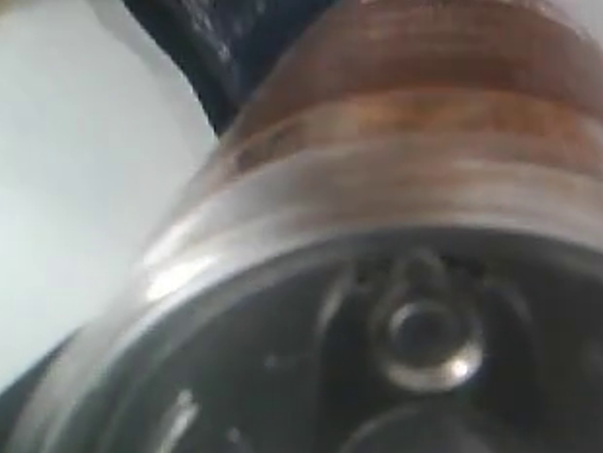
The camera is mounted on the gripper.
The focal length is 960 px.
| sensor-to-point [212, 80] distance (m) | 0.225 |
| point [195, 156] range from camera (m) | 0.253 |
| depth order point [6, 341] vs point [49, 0] - farther | point [6, 341] |
| point [55, 257] observed depth (m) | 0.273 |
